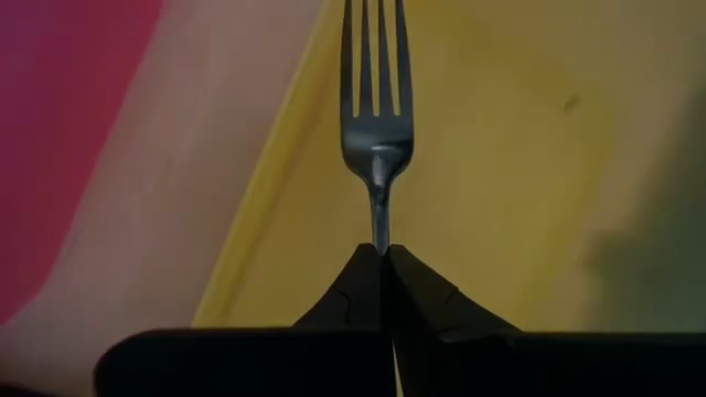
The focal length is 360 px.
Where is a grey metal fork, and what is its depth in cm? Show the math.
Location: (375, 122)
Edge pixels: (340, 127), (413, 127)
Size in pixels = 413 - 340 = 73 px
True size ~ 2.2 cm
Distance from the camera = focal length * true size / size in pixels = 360 * 2.2 / 73 = 10.8 cm
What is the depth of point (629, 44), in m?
0.21
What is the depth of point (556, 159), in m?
0.20
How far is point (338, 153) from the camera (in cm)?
17.5
